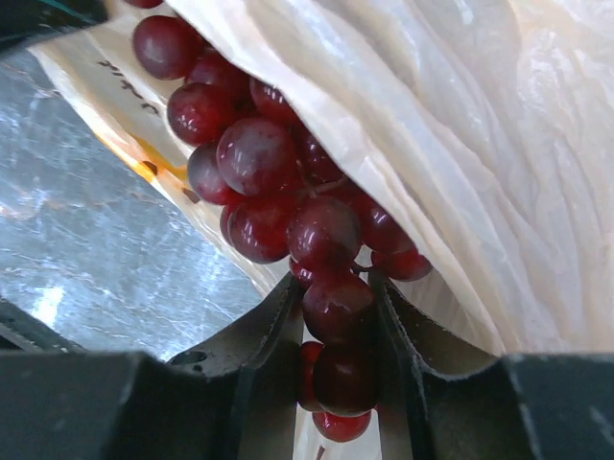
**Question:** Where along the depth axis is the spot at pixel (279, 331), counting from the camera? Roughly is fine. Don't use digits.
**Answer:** Nine centimetres.

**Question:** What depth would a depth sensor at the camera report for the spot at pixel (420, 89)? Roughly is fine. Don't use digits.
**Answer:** Fifteen centimetres.

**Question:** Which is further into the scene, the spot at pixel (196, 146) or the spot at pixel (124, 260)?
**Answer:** The spot at pixel (124, 260).

